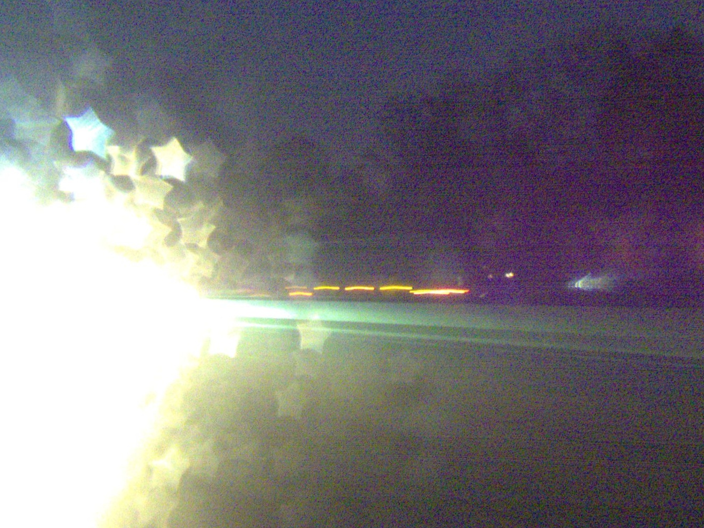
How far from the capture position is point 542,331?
12.0 metres

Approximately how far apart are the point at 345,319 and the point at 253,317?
4367 millimetres

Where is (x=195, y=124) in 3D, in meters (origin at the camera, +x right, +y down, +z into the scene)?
(-0.44, -0.38, 1.48)

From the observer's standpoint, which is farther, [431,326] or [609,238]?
[609,238]

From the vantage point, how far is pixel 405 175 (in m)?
70.9

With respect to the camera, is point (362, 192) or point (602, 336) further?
point (362, 192)

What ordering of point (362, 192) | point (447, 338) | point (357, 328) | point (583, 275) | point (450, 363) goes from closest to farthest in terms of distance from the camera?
1. point (450, 363)
2. point (447, 338)
3. point (357, 328)
4. point (583, 275)
5. point (362, 192)

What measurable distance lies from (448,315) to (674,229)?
1243 inches

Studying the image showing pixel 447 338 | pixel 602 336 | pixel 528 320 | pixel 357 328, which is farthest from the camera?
pixel 357 328

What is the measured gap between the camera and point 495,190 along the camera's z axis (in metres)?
48.1

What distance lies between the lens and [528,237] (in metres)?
43.6

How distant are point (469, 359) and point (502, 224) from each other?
3997 cm

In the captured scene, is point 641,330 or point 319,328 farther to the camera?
point 319,328

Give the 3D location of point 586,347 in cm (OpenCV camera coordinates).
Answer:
(497, 174, 1136)

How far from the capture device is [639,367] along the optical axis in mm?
8980

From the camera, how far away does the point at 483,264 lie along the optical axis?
29041 mm

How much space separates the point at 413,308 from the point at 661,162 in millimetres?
45824

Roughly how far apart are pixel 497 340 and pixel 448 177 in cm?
5559

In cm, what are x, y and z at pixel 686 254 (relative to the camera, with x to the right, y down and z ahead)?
(2180, -57, 3532)

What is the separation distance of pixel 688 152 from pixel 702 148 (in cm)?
104

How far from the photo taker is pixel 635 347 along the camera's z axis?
1073 cm

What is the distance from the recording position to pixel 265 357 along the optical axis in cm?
1090

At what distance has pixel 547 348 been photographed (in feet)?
38.4
